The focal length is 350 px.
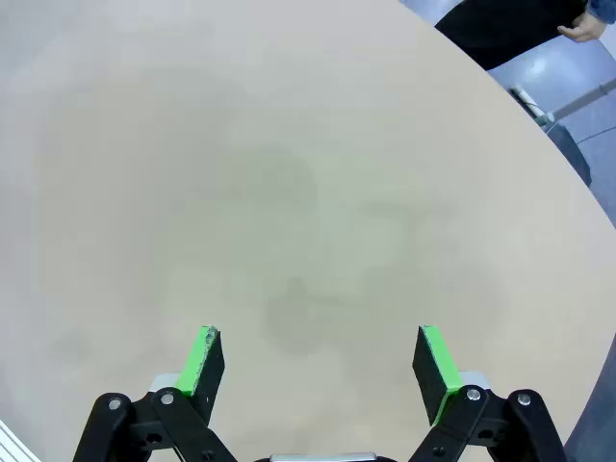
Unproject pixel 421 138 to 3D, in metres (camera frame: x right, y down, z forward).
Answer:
(0.100, -0.089, 0.292)

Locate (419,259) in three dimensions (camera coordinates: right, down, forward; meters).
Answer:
(0.091, 0.018, 0.279)

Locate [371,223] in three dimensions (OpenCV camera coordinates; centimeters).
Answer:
(4.9, -1.1, 27.5)

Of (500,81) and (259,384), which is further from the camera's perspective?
(500,81)

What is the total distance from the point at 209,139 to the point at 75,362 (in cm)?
21.2

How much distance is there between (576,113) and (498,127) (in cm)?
169.4

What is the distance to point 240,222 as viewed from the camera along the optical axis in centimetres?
25.8

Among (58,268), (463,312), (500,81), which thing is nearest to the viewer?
(58,268)

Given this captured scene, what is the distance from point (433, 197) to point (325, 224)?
10.0 centimetres

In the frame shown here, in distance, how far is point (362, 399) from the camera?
25.7 centimetres

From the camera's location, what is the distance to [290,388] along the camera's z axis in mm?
249

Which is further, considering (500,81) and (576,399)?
(500,81)

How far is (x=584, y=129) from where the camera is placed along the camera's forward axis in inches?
55.37

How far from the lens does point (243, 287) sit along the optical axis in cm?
25.3

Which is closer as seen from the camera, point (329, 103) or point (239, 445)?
point (239, 445)

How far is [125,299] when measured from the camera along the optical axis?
236mm

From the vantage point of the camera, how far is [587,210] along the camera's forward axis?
32.8 centimetres

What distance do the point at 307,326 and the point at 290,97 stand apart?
18.6cm

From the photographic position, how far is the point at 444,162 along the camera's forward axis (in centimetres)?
29.4

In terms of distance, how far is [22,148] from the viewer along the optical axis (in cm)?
23.0

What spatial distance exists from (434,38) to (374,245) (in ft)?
0.781

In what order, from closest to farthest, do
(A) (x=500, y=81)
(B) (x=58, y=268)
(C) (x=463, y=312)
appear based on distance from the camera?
(B) (x=58, y=268)
(C) (x=463, y=312)
(A) (x=500, y=81)

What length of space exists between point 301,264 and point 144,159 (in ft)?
0.492
